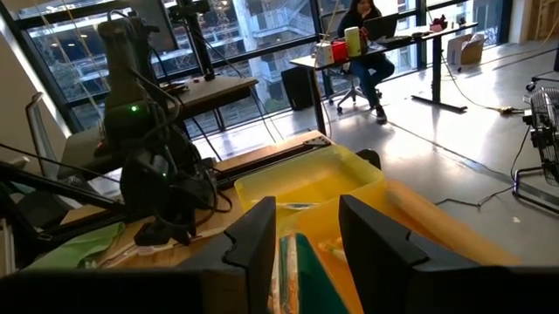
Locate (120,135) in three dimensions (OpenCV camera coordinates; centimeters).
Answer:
(-23.9, -3.1, 40.7)

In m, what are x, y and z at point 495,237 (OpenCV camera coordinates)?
(1.065, 0.411, 1.417)

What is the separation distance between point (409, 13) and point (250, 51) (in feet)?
7.129

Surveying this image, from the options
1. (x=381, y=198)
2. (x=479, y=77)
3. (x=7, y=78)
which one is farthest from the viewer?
(x=479, y=77)

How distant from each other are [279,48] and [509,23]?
357.6cm

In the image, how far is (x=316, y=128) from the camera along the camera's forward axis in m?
3.124

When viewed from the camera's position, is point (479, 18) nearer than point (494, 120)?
No

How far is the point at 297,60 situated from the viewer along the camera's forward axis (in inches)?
107.17

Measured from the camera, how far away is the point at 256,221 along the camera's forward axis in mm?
81

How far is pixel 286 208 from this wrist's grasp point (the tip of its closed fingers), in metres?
0.468

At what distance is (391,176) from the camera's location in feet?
6.933

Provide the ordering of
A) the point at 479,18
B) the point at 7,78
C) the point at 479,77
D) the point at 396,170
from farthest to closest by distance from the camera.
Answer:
the point at 479,18 → the point at 479,77 → the point at 7,78 → the point at 396,170

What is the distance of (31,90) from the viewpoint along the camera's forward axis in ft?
9.140

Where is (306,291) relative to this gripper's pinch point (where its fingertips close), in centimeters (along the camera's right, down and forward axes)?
(1.6, 14.9, 24.0)

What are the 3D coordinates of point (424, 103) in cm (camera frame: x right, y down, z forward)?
(157.2, -60.4, 318.9)

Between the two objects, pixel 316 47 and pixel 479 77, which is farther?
pixel 479 77

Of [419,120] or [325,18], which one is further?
[325,18]

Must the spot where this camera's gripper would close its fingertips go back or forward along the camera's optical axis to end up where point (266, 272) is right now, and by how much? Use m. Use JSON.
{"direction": "back", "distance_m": 0.029}

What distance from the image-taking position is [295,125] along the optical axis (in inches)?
132.07

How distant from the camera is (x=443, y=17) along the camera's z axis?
259.6 cm

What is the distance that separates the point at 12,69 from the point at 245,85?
9.571 feet

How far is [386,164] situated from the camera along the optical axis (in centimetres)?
228.2

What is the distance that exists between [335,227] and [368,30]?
244.1 centimetres

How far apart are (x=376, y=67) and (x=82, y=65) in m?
3.255

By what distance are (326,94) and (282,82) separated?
0.601m

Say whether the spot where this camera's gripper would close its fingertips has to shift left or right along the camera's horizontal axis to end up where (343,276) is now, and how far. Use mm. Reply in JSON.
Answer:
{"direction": "right", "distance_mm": 74}

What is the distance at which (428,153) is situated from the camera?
89.05 inches
